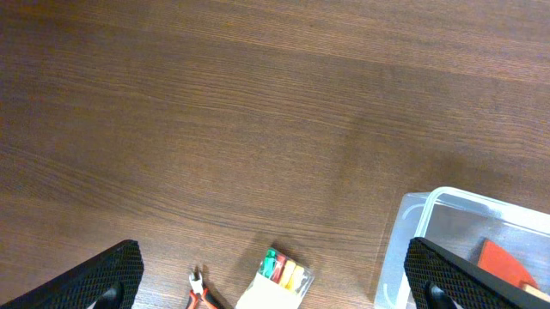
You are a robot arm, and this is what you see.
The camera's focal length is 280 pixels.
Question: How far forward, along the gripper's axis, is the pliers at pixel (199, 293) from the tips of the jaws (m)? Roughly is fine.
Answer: 0.18 m.

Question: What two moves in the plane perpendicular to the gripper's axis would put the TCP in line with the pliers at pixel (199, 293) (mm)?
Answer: Left 102 mm; down 259 mm.

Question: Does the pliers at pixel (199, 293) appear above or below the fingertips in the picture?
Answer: Below.

